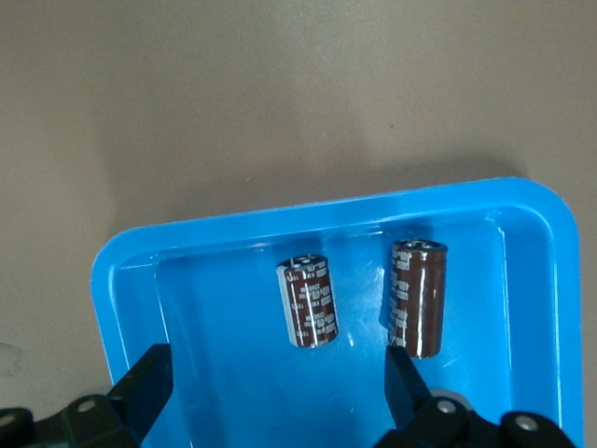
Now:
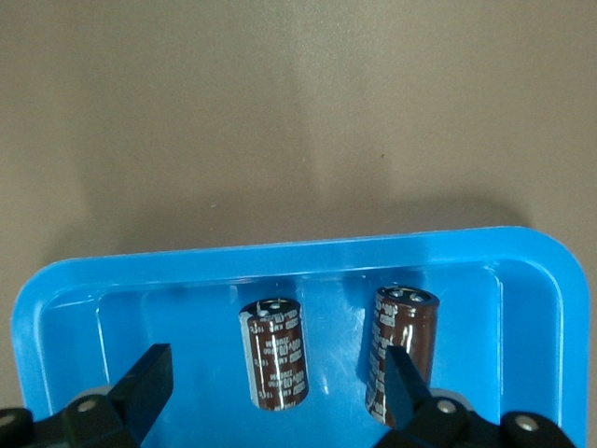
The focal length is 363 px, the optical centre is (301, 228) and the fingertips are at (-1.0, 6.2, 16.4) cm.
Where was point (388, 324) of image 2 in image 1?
[404, 268]
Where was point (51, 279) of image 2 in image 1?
[119, 246]
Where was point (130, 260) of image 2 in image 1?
[184, 225]
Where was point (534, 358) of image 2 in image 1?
[534, 294]
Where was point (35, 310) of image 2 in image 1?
[109, 273]
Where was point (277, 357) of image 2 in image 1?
[310, 300]
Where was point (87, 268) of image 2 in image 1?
[149, 234]
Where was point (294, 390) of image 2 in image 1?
[326, 329]
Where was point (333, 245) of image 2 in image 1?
[352, 203]
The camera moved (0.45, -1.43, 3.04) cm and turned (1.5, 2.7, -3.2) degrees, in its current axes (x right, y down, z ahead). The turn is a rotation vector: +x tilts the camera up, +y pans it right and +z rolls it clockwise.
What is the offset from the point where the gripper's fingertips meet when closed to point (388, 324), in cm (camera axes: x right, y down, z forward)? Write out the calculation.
Same point in image 1: (404, 268)
Lens distortion: small
With the camera's turn undone = (404, 268) rotated by (-1.5, -2.7, 3.2) degrees = (383, 282)
Parallax in y = 282 − 324 = -42 px
Pixels from centre = 282 − 228 = 54 px
Depth = (focal length × move down − pixels from centre × move ahead) ÷ parallax = (363 × (-1.43) − 54 × 3.04) ÷ (-42) = (-519.09 − 164.16) ÷ (-42) = -683.25 ÷ (-42) = 16.3 cm
Right of the camera = (x − centre x) × depth ÷ focal length = (388 − 301) × 16.3 ÷ 363 = 3.9 cm
Down from the camera = (y − centre y) × depth ÷ focal length = (324 − 228) × 16.3 ÷ 363 = 4.3 cm
Offset = (right, down, depth) − fingertips = (3.9, 4.3, 16.3) − (-1.0, 6.2, 16.4) = (4.9, -1.9, -0.1) cm
Between the fingers? maybe
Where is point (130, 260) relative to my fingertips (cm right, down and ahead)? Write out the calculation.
Same point in image 1: (184, 225)
Lens distortion: small
With the camera's turn undone = (184, 225) rotated by (-1.5, -2.7, 3.2) degrees = (165, 227)
Parallax in x = 165 − 130 = 35 px
Pixels from centre = 165 − 301 = -136 px
Depth = (focal length × move right − pixels from centre × move ahead) ÷ parallax = (363 × 0.45 − (-136) × 3.04) ÷ 35 = (163.35 − (-413.44)) ÷ 35 = 576.79 ÷ 35 = 16.5 cm
Right of the camera = (x − centre x) × depth ÷ focal length = (130 − 301) × 16.5 ÷ 363 = -7.8 cm
Down from the camera = (y − centre y) × depth ÷ focal length = (260 − 228) × 16.5 ÷ 363 = 1.5 cm
Offset = (right, down, depth) − fingertips = (-7.8, 1.5, 16.5) − (-1.0, 6.2, 16.4) = (-6.8, -4.7, 0.1) cm
Between the fingers? no
